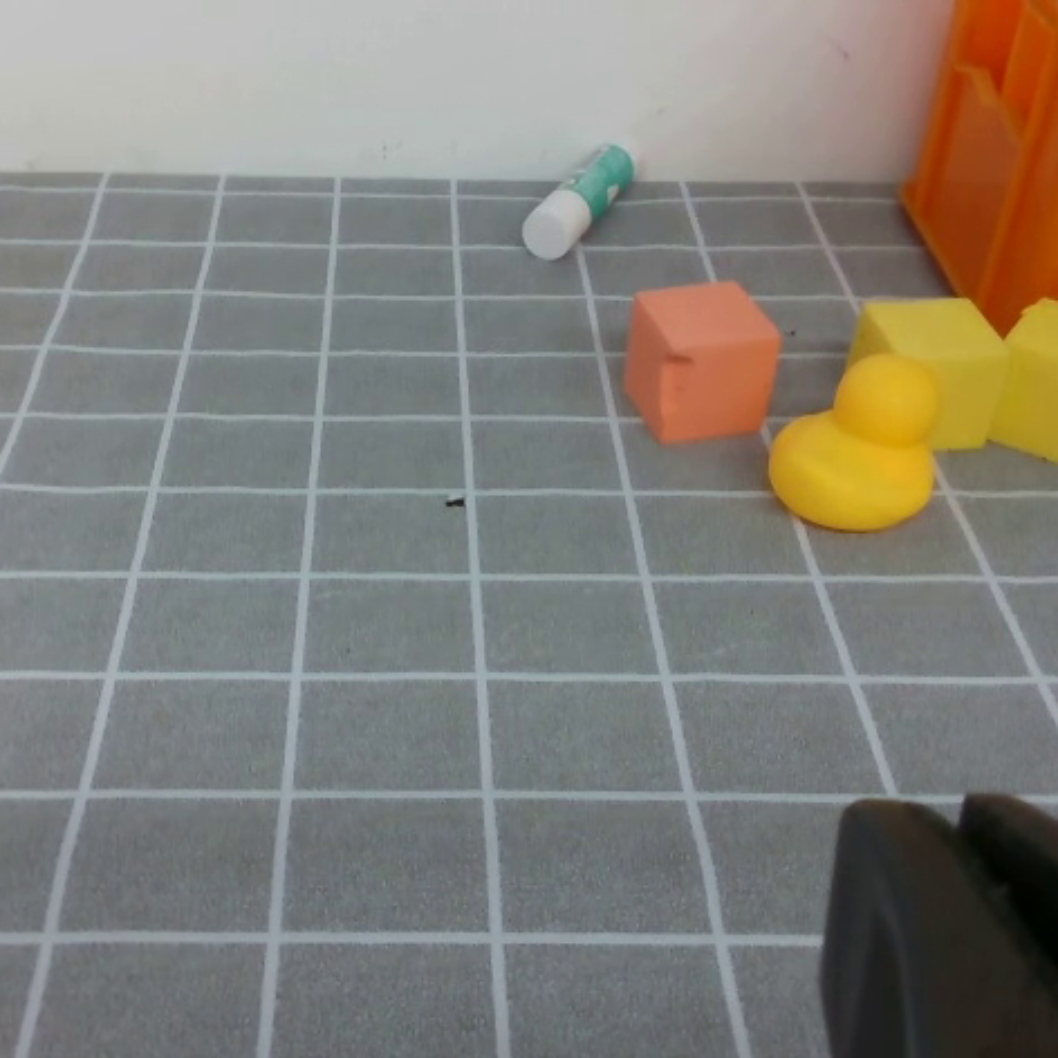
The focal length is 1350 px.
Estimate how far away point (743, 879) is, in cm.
32.5
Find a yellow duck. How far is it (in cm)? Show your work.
Position in the image: (852, 469)
Edges: (848, 530), (858, 365)
Span in pixels = √((858 - 848)² + (530 - 365)²) = 165 px
Actual span ≈ 5.3 cm
Distance = focal length · actual span / span in pixels = 1350 · 5.3 / 165 = 43.4 cm
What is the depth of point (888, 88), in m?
0.59
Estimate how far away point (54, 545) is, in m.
0.42
